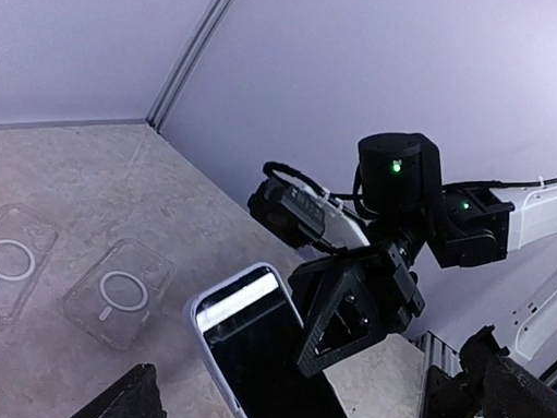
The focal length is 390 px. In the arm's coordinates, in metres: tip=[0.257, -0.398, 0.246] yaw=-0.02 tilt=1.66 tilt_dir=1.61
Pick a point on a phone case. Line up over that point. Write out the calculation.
Phone case: pixel (191, 305)
Where the gripper would land: below the picture
Offset right in the picture ~ -0.035 m
Offset up in the picture ~ 0.093 m
Picture right, in the arm's axes = (cos(yaw), sin(yaw)) = (cos(-0.02), sin(-0.02)) = (1.000, -0.020)
Picture up, in the arm's axes = (-sin(yaw), cos(yaw)) = (0.020, 1.000)
Move = offset right * picture right + offset up * picture up = -0.035 * (1.000, -0.020) + 0.093 * (0.020, 1.000) = (-0.033, 0.094) m
Target = tip + move = (0.257, -0.398) + (-0.033, 0.094) = (0.224, -0.304) m
Length of the move = sqrt((-0.033)**2 + 0.094**2) = 0.100 m
Lined up to begin with (within 0.02 m)? 0.100 >= 0.02, so no
